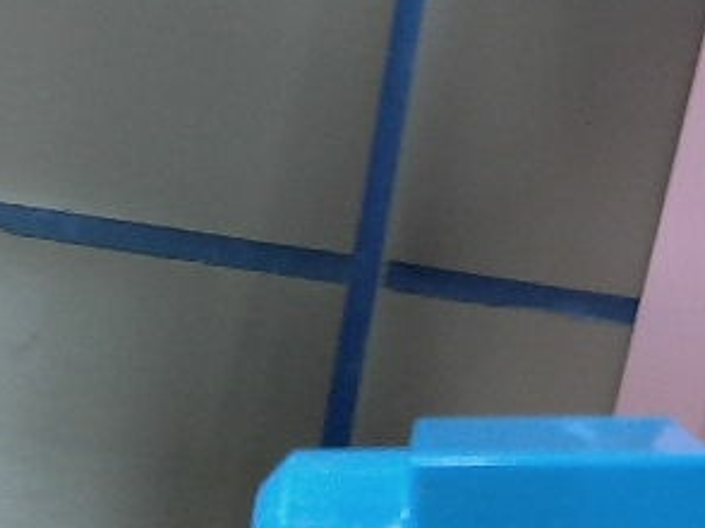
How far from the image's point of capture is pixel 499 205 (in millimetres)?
387

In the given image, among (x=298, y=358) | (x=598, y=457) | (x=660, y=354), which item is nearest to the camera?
(x=598, y=457)

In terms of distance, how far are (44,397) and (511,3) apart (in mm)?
208

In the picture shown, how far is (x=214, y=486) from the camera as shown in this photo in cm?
38.1

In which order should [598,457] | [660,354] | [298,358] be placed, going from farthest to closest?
[298,358] > [660,354] > [598,457]

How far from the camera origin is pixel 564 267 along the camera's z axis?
390mm

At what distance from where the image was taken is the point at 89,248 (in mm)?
375

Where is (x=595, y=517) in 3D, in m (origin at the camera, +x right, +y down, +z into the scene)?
(0.028, 0.029, 0.128)

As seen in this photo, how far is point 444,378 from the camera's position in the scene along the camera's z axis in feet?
1.270

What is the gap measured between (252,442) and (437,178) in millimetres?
110

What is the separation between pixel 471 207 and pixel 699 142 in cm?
8.0

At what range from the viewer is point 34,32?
371mm

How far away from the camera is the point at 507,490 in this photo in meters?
0.129

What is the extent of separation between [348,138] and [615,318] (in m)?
0.114

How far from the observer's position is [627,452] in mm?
129

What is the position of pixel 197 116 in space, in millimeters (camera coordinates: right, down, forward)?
(-52, -50, 377)

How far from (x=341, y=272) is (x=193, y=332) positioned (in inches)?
2.13

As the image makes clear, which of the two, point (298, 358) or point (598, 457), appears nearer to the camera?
point (598, 457)

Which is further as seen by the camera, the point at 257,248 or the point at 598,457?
the point at 257,248

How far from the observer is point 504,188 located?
38.7 centimetres

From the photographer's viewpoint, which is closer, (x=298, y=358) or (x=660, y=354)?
(x=660, y=354)

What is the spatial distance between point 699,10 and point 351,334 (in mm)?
170

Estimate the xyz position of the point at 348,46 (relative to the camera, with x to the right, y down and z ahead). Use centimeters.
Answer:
(-0.1, -7.5, 38.1)
